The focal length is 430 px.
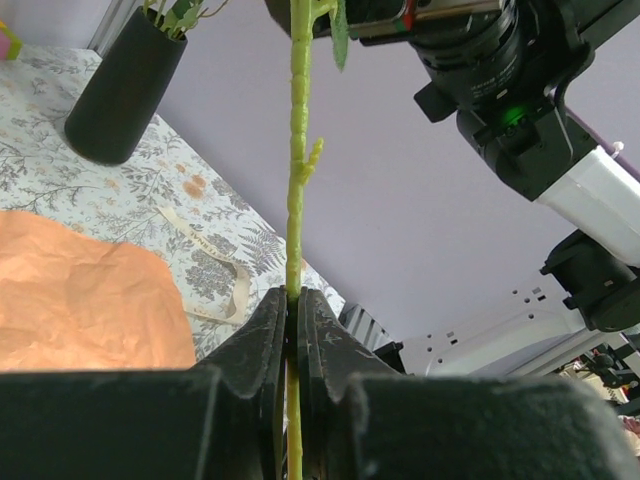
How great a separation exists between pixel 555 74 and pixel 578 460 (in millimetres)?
299

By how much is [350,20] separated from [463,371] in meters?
0.42

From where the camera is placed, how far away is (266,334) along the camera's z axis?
9.7cm

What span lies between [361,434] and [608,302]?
0.48 m

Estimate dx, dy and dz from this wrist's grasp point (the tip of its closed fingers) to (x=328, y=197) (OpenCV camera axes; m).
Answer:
(0.023, -0.101, 0.677)

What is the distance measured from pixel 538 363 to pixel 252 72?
2.347ft

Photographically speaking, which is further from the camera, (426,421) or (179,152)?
(179,152)

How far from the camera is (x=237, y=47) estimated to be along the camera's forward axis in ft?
2.55

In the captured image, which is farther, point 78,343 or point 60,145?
point 60,145

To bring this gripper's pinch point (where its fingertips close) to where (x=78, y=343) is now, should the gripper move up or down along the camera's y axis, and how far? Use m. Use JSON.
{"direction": "down", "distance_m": 0.078}

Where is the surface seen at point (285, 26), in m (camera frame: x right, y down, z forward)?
(-0.016, -0.098, 0.198)

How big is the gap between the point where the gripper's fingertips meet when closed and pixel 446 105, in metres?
0.20

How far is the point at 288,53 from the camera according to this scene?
76.0cm

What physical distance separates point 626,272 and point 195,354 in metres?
0.47

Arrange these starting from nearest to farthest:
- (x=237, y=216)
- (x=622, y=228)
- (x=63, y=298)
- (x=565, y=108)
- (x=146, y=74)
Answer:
1. (x=565, y=108)
2. (x=622, y=228)
3. (x=63, y=298)
4. (x=146, y=74)
5. (x=237, y=216)

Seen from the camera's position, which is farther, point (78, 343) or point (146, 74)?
point (146, 74)

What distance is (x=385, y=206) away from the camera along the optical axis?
0.81 m

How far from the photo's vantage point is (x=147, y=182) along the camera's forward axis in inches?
26.27

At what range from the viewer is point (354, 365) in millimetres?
80

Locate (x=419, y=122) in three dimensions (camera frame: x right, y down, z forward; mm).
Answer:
(170, -201, 744)

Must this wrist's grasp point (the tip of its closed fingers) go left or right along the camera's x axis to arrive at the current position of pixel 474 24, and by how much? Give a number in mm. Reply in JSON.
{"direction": "right", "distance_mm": 82}

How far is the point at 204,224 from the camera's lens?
2.301 ft

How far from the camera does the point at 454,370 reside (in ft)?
1.62

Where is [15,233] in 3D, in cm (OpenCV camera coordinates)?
(-32.4, -0.7, 44.2)

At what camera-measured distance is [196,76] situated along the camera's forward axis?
81.3 centimetres

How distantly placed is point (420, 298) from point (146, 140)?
0.59 m

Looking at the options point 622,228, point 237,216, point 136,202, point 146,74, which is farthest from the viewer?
point 237,216
